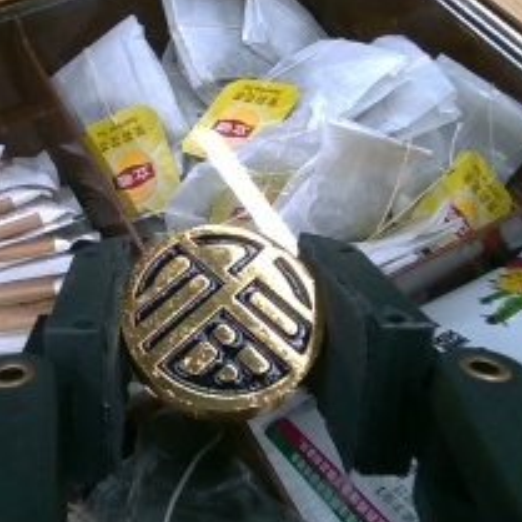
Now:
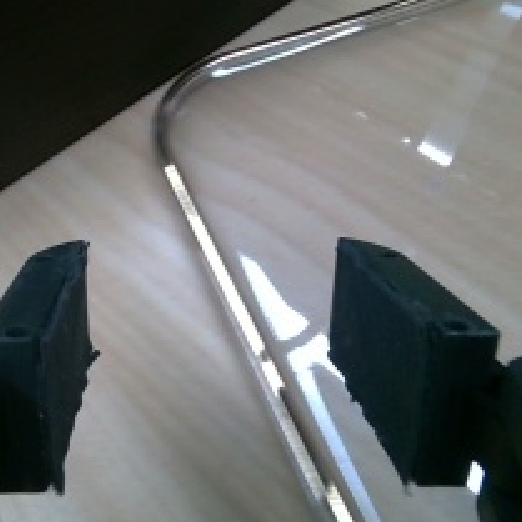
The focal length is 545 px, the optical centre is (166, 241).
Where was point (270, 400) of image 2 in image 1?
out of view
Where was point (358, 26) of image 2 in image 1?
out of view
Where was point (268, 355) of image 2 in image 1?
out of view
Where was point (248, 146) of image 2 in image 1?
out of view
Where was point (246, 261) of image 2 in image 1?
out of view
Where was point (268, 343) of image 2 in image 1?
out of view
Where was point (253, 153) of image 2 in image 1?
out of view
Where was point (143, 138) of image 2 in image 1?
out of view
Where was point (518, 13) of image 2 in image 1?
out of view
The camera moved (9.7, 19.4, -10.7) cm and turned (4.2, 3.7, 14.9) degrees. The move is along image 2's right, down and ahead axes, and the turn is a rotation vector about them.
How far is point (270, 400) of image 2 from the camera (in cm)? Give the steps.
Match in image 1: out of view, so can't triangulate
Depth by eye ~ 13.1 cm
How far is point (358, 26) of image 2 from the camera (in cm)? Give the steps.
Match in image 1: out of view, so can't triangulate
Depth by eye ~ 20.8 cm
